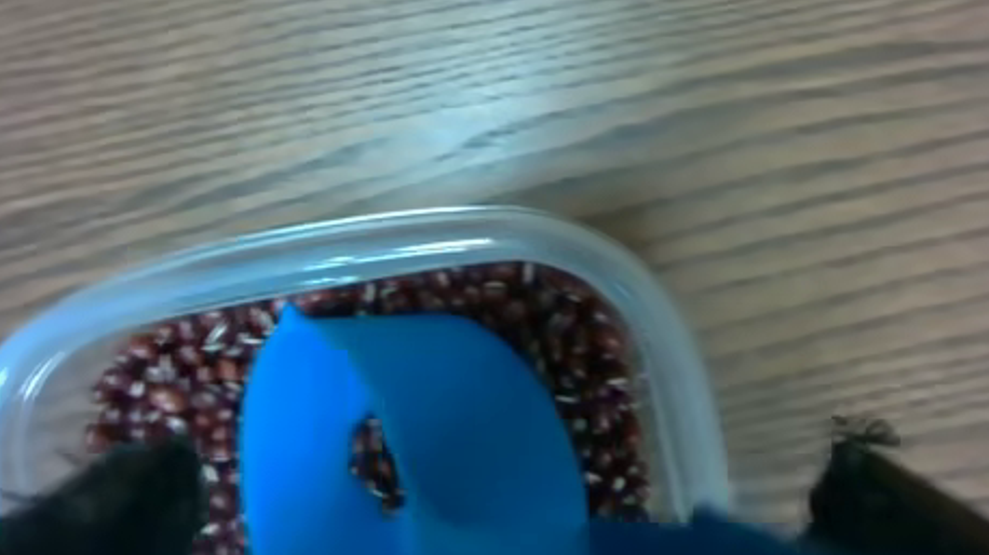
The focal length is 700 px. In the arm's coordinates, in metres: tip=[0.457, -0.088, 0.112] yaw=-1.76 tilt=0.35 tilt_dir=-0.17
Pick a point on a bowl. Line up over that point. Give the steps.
Bowl: pixel (24, 413)
Going straight down, the gripper lands at: (518, 338)
Error right in the picture ~ -0.108 m
Error up in the picture ~ -0.012 m
Picture right, in the arm's axes = (cos(yaw), sin(yaw)) = (cos(-1.76), sin(-1.76)) = (-0.188, -0.982)
Picture up, in the arm's axes = (-sin(yaw), cos(yaw)) = (0.982, -0.188)
Move = error right * picture right + error up * picture up = -0.108 * (-0.188, -0.982) + (-0.012) * (0.982, -0.188) = (0.009, 0.108) m
Target = tip + move = (0.457, -0.088) + (0.009, 0.108) = (0.466, 0.020) m
Length of the move = sqrt(0.009**2 + 0.108**2) = 0.108 m
Lined up to begin with (within 0.02 m)? 0.108 >= 0.02, so no
